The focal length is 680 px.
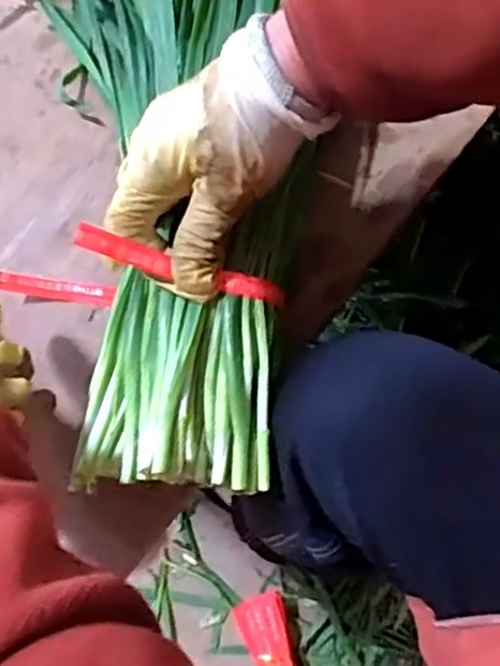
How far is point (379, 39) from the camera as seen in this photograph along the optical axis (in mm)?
267

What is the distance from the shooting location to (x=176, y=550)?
75.5 centimetres

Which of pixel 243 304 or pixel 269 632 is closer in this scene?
pixel 243 304

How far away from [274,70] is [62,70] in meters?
0.242

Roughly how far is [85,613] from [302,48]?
23.3cm

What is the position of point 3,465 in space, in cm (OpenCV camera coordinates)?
(-9.9, 5.4, 29.7)

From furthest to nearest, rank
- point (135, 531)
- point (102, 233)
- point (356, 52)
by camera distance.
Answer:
point (135, 531) → point (102, 233) → point (356, 52)

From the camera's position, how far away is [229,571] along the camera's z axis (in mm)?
744

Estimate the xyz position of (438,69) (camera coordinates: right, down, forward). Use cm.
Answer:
(7.8, -10.9, 27.3)

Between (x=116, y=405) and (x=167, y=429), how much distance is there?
0.049 meters

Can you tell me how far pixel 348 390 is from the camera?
0.326 metres

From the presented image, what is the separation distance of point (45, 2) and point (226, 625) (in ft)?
2.042

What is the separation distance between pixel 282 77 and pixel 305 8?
0.094ft

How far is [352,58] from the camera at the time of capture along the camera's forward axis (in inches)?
10.73

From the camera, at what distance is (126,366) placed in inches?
14.68

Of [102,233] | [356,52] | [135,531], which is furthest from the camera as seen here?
[135,531]

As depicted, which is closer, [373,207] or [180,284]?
[180,284]

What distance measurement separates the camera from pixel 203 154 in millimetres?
302

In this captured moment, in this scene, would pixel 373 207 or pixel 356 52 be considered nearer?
pixel 356 52

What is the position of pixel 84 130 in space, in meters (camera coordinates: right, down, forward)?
(-0.106, -0.133, 0.463)

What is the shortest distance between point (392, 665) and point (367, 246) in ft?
1.641

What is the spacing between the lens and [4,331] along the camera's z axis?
44.2 centimetres

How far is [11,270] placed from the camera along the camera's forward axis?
44.4 cm
